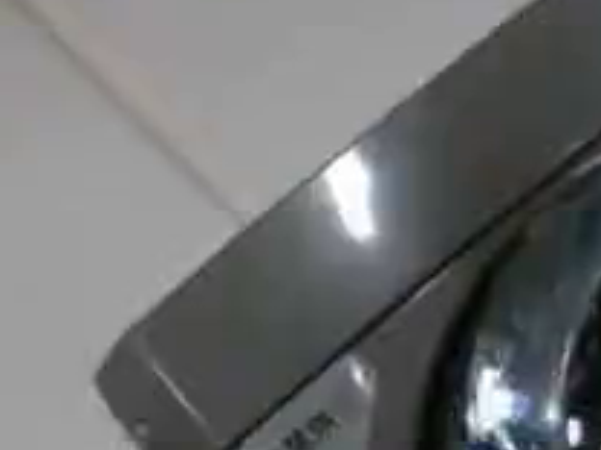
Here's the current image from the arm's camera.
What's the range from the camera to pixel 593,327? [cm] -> 73.4 centimetres
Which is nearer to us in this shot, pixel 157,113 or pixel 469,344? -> pixel 469,344
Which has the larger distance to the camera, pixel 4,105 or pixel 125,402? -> pixel 4,105
